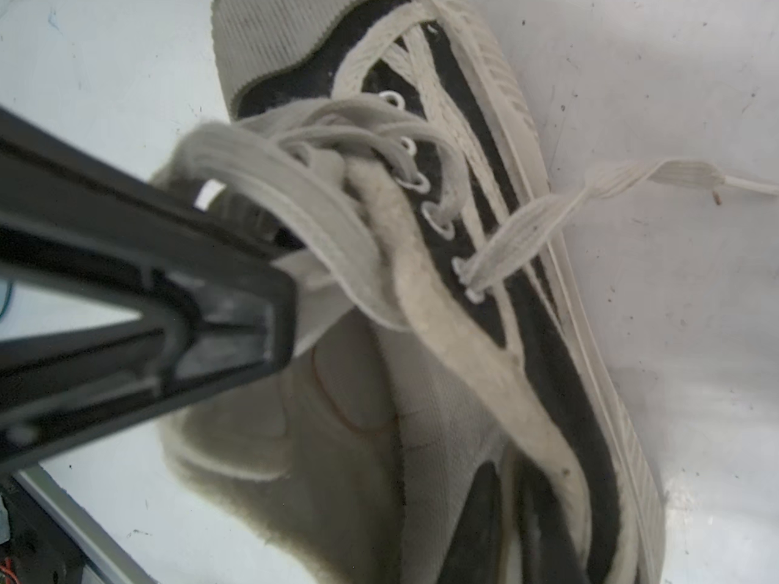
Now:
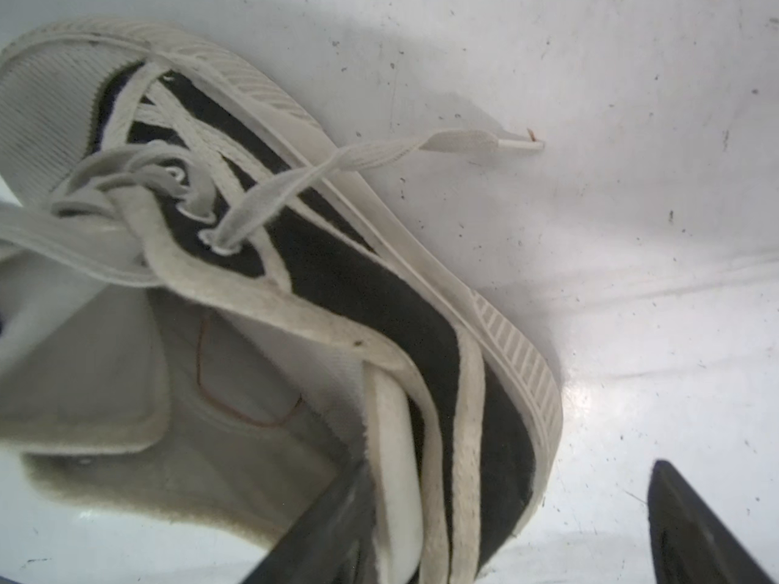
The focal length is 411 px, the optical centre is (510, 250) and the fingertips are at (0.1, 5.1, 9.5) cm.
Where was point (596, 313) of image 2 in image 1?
[769, 428]
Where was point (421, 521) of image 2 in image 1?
out of view
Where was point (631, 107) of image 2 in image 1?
out of view
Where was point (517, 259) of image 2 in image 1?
[676, 341]
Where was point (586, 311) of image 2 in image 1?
[758, 424]
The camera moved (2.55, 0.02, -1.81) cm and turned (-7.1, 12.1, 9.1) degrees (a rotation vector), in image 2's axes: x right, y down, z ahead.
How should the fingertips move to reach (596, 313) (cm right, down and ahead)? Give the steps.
Same point in image 1: (769, 428)
Lens distortion: small
With the camera's turn undone = (769, 428) rotated by (7.1, -12.1, -9.1) degrees = (671, 325)
Parallax in x = 671 - 596 = 75 px
Pixels from centre = 671 - 510 = 161 px
Depth = (focal length · move right - pixels from centre · move ahead) / parallax = (411 · 2.55 - 161 · (-1.81)) / 75 = (1048.05 - (-291.41)) / 75 = 1339.46 / 75 = 17.9 cm
Right of the camera ≈ 3.7 cm
Down from the camera ≈ 2.5 cm
Offset = (right, down, depth) - fingertips = (3.7, 2.5, 17.9) - (0.1, 5.1, 9.5) = (3.6, -2.6, 8.4) cm
Between the fingers? no
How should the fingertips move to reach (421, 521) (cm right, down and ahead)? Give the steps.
Same point in image 1: out of view, so can't triangulate
Depth ≈ 10.6 cm
Right of the camera ≈ -2.3 cm
Down from the camera ≈ 6.5 cm
Offset = (right, down, depth) - fingertips = (-2.3, 6.5, 10.6) - (0.1, 5.1, 9.5) = (-2.4, 1.4, 1.1) cm
Between the fingers? no
